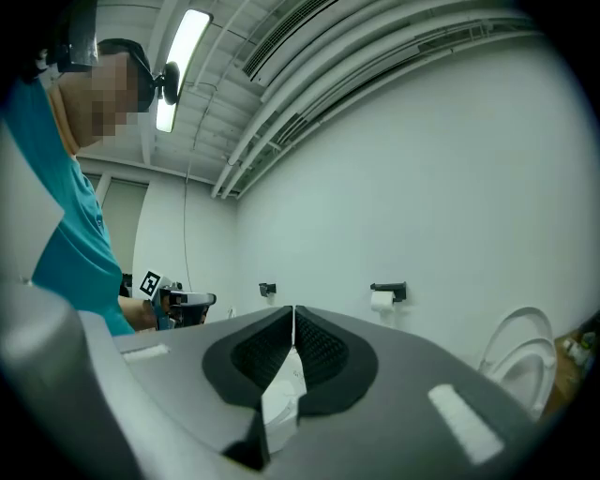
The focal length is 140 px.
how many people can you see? just one
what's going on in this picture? a fisheye view from a gripper shows a person in a teal shirt and a headset standing in a white-walled bathroom-like room, with a toilet seat at the right and pipes along the ceiling.
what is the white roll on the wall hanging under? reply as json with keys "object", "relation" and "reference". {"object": "white roll", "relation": "under", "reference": "black wall-mounted holder"}
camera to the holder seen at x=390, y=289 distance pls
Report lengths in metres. 0.59 meters
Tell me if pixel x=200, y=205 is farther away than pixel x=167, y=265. Yes
